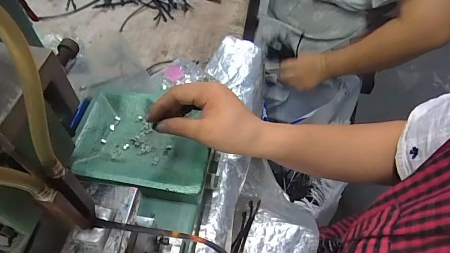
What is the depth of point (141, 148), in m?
0.423
